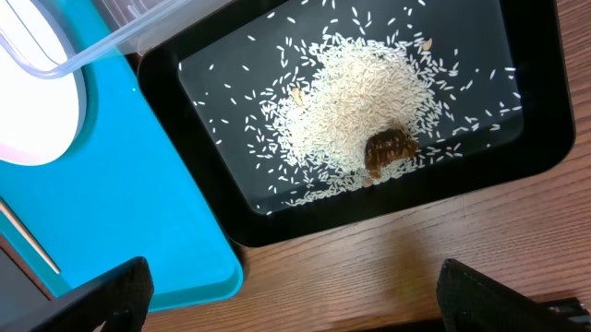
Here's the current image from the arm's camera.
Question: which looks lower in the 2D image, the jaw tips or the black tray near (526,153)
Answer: the jaw tips

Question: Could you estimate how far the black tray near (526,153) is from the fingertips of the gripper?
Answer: 21.5 cm

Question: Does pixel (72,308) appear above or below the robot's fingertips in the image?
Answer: below

